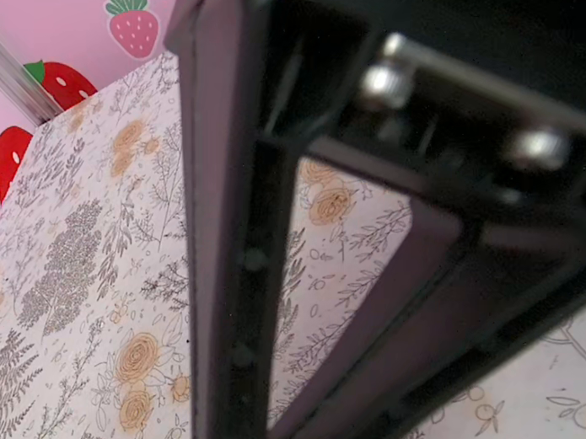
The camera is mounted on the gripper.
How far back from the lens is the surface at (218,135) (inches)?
About 3.0 inches.
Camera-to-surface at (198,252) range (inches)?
Estimated at 3.5 inches.
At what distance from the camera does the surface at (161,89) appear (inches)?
The camera is 24.2 inches from the surface at (161,89).
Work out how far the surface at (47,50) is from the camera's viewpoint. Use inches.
About 29.6 inches from the camera.
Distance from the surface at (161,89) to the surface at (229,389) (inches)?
Around 22.3 inches, point to point.
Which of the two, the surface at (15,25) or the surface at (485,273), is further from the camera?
That's the surface at (15,25).
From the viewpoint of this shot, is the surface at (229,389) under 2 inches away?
No.
